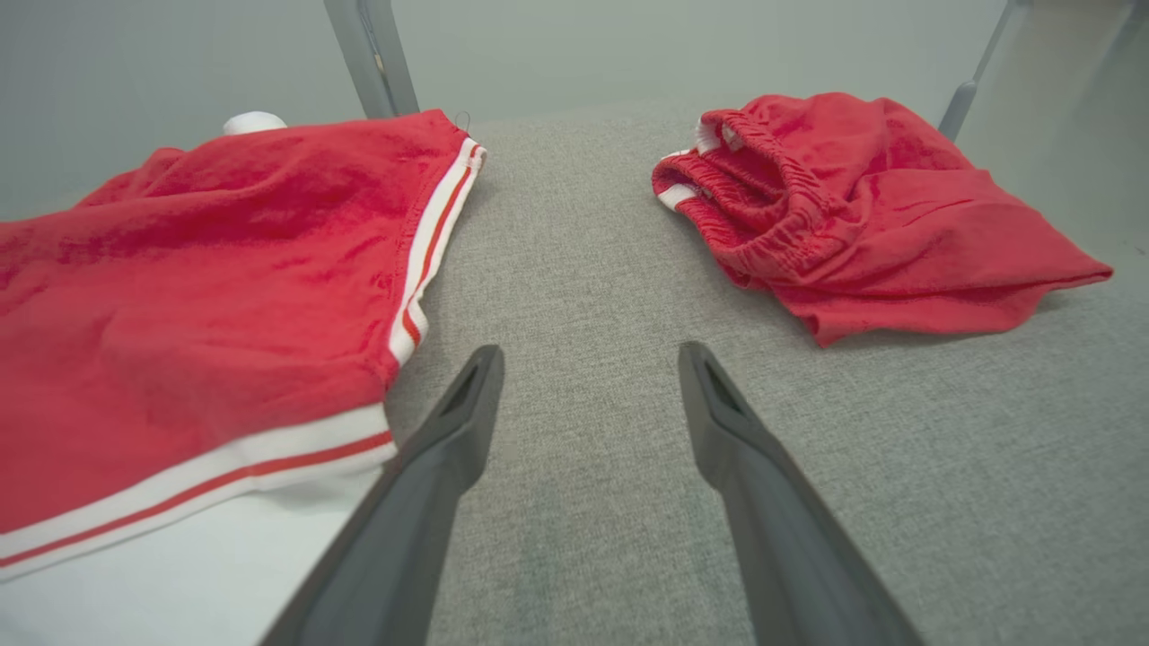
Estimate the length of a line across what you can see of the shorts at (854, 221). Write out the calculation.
Real size ≈ 15.6 cm
Edge pixels: (714, 110), (993, 332)
Apparent size = √((993 - 714)² + (332 - 110)²) = 357 px
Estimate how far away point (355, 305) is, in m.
0.194
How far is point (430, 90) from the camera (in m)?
0.629
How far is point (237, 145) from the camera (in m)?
0.226
